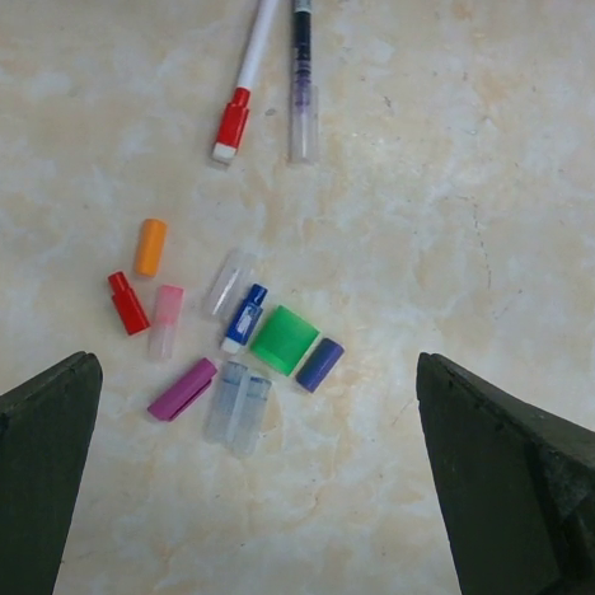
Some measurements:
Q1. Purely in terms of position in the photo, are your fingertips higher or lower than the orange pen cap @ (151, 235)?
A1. Lower.

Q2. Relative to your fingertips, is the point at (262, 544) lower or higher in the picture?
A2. Lower.

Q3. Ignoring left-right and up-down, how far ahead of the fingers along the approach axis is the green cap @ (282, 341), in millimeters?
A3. About 91 millimeters.

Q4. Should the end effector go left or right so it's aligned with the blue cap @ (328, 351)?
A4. Right.

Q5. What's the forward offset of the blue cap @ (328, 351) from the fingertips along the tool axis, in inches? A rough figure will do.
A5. About 4 inches.

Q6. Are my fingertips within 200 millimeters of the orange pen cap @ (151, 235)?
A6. Yes.

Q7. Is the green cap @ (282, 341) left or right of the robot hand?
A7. Right.

